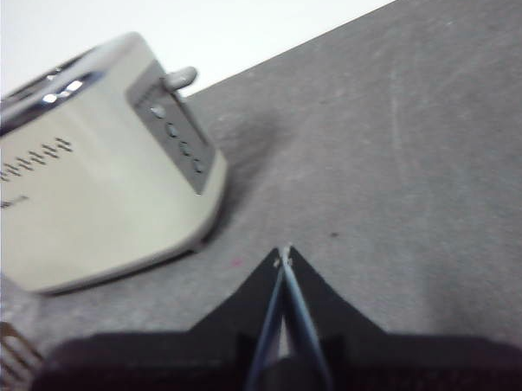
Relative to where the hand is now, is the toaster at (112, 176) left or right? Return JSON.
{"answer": "left"}
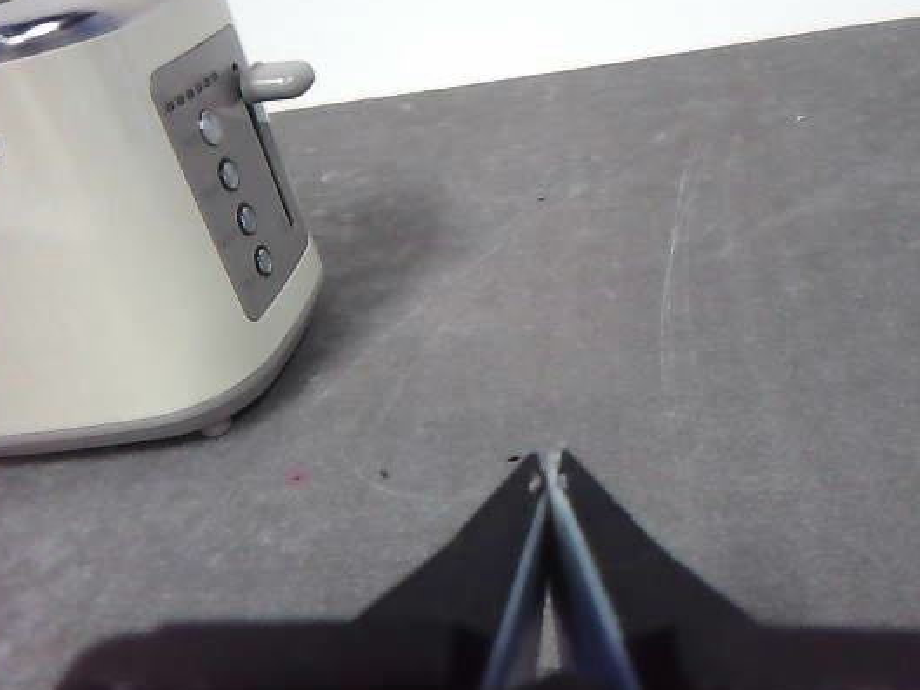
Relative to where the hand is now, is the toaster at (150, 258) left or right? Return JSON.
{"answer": "left"}
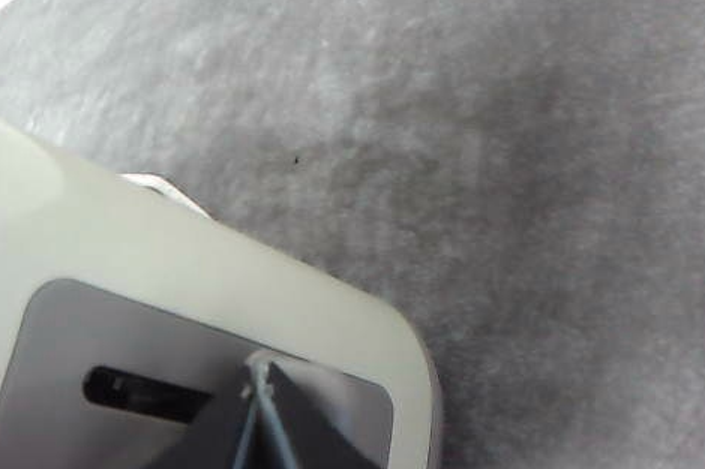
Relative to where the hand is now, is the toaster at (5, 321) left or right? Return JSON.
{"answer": "left"}
